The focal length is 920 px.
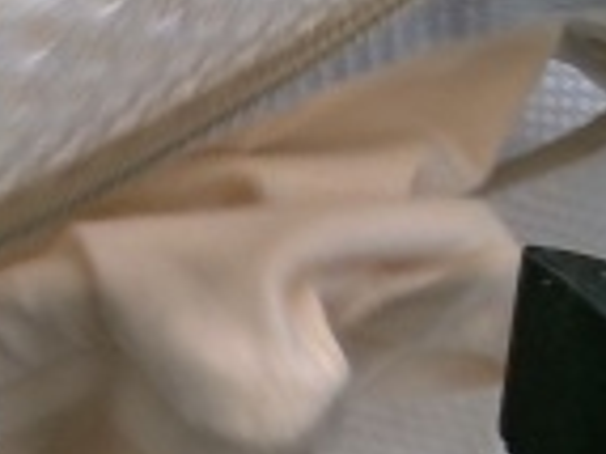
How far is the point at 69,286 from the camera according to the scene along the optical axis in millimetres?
110

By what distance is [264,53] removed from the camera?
0.310 feet

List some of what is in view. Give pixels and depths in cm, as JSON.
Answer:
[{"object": "peach cloth", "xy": [256, 341], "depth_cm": 10.7}]

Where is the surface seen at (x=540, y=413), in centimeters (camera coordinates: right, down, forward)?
(2.4, 1.9, 9.9)

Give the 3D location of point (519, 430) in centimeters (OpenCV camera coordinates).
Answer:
(2.3, 2.2, 10.3)

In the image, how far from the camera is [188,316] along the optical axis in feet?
0.353

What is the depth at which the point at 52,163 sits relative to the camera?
87mm

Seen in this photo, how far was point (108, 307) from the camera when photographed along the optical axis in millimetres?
109

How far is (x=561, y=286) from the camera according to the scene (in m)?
0.097

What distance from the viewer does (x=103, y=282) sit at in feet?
0.357

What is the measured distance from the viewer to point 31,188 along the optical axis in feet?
0.287
